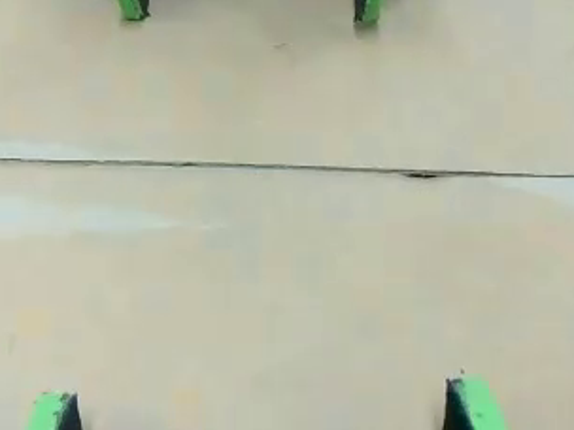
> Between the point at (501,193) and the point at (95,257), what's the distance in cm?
11.0
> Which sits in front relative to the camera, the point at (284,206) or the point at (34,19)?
point at (284,206)
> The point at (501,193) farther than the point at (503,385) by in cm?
3.6
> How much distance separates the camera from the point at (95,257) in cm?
16.8
